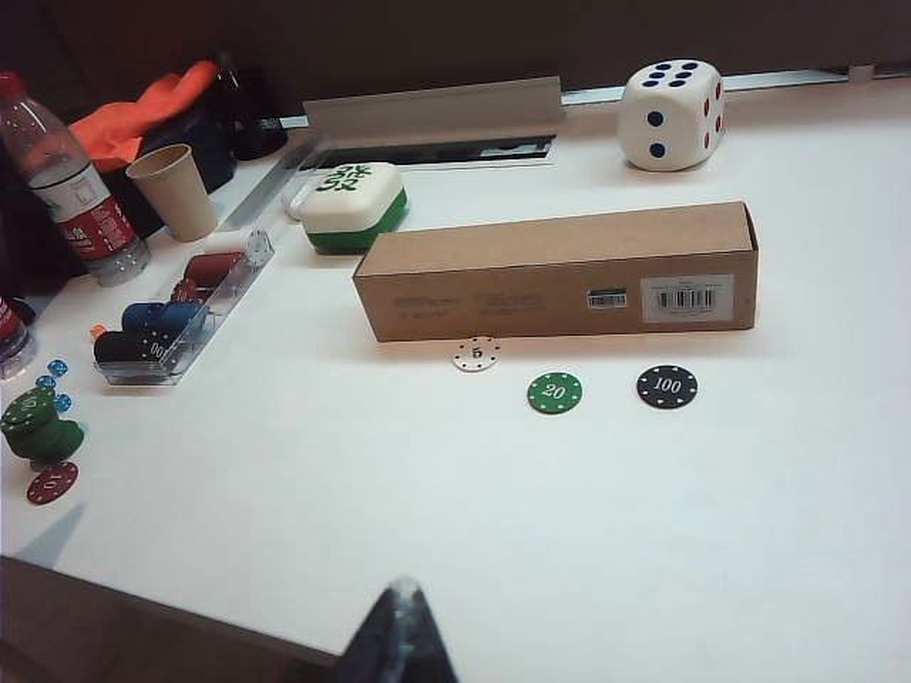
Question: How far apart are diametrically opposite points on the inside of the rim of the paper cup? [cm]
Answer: 5.9

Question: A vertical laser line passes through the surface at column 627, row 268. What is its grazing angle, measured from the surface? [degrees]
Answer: 4

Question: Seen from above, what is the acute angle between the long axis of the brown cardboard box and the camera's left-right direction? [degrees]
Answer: 12

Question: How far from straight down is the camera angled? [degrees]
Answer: 51

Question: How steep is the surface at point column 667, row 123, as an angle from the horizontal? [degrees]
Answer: 89

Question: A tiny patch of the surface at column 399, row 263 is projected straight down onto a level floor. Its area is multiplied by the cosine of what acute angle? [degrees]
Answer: 0

